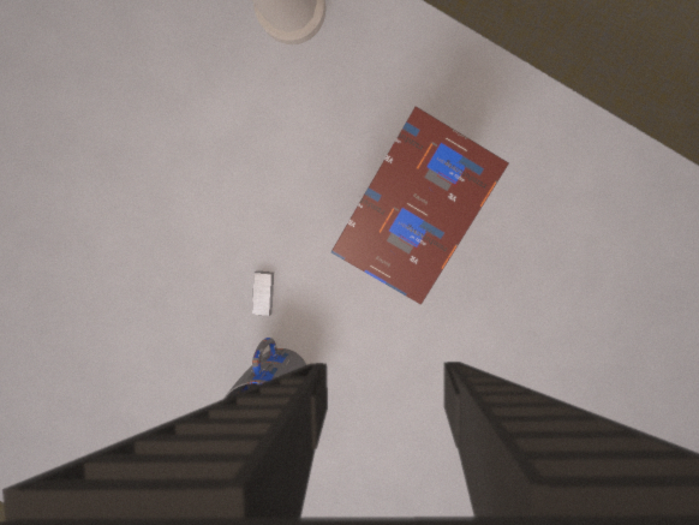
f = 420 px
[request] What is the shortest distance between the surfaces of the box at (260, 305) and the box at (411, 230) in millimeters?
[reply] 127
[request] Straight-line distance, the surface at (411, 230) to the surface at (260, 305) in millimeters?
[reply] 314
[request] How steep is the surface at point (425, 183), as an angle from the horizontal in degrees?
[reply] 0
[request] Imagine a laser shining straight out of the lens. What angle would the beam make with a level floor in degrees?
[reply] 79
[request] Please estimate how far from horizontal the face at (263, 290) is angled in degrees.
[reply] 1
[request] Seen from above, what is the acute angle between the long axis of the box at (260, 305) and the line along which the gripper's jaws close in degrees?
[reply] 84
